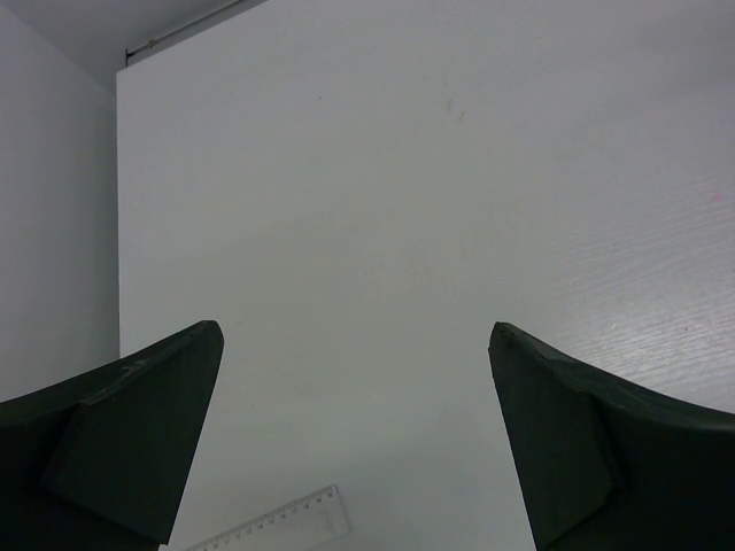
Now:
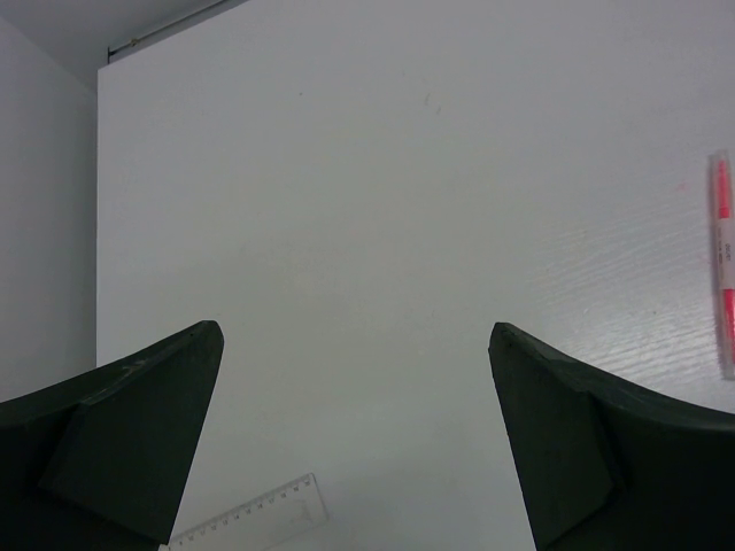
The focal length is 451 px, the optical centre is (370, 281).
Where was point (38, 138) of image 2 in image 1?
[59, 142]
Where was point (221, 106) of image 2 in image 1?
[239, 110]
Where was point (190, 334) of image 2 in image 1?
on the gripper
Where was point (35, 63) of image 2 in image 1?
[55, 67]
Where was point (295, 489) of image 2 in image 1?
[318, 500]
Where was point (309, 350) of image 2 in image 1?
[331, 361]
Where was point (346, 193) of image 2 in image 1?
[367, 200]
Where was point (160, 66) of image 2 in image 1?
[178, 68]
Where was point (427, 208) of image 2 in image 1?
[450, 217]
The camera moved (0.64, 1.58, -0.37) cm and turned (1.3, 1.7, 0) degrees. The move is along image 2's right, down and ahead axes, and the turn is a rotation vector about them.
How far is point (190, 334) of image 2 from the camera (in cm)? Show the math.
Match in image 1: it moves with the camera, so can't triangulate
Depth ≈ 12.9 cm
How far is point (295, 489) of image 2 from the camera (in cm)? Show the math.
Match in image 1: (318, 500)
Lens distortion: small
With the camera's turn undone = (318, 500) rotated by (-1.3, -1.7, 0) degrees = (304, 514)
Parallax in y = 514 - 489 = 25 px
Pixels from centre = 514 - 281 = 233 px
Depth = (focal length · move down - pixels from centre · move ahead) / parallax = (451 · 1.58 - 233 · (-0.37)) / 25 = (712.58 - (-86.21)) / 25 = 798.79 / 25 = 32.0 cm
